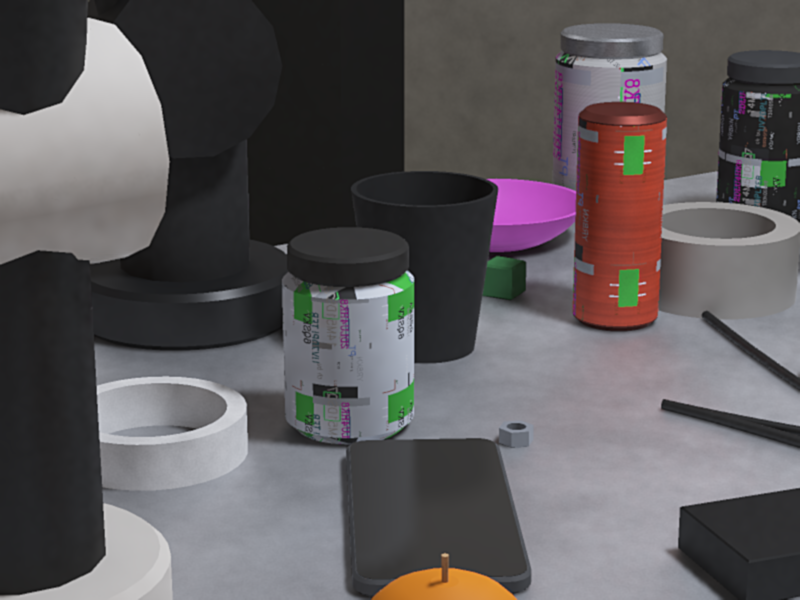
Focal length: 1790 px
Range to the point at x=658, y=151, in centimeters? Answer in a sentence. The point at x=658, y=151 sits about 106.7 cm away.
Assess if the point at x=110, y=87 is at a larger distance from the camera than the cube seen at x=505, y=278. nope
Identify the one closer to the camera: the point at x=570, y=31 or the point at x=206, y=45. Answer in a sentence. It looks like the point at x=206, y=45 is nearer.
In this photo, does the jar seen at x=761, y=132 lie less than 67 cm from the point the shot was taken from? nope
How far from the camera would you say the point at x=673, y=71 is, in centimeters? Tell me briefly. About 361.8 cm from the camera.
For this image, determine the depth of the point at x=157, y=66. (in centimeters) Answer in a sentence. It's roughly 101.7 cm from the lens.
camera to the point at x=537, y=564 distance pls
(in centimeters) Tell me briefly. Approximately 79.0 cm.
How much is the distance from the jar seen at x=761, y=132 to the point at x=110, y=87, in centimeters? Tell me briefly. Roughly 69.0 cm.
